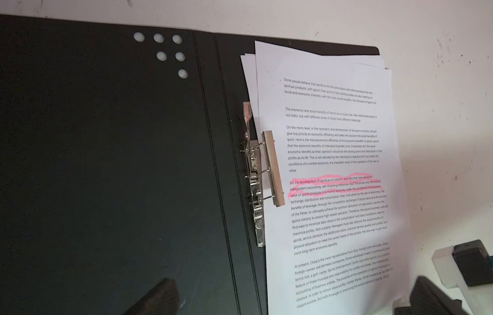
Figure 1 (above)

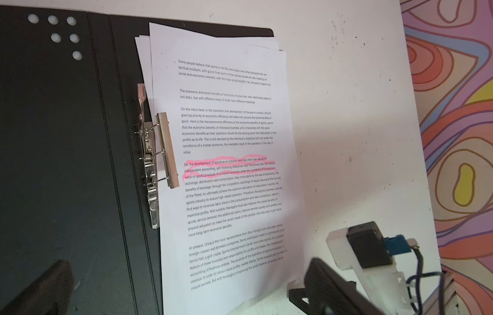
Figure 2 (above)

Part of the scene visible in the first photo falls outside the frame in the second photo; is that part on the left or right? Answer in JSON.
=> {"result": "left"}
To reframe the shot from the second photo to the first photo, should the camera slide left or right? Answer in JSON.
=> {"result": "left"}
